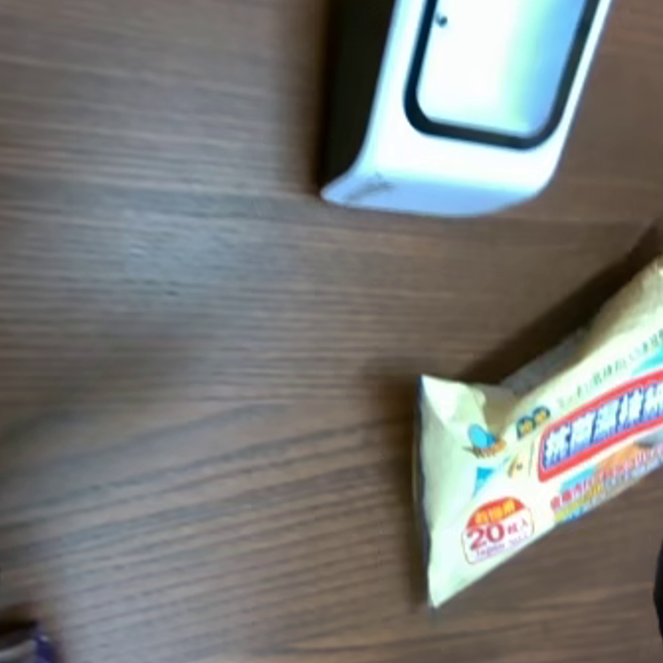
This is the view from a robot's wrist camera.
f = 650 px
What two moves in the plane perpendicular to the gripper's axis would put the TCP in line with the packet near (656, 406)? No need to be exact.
right: 0.18 m and down: 0.12 m
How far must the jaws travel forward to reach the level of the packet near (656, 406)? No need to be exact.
approximately 0.21 m
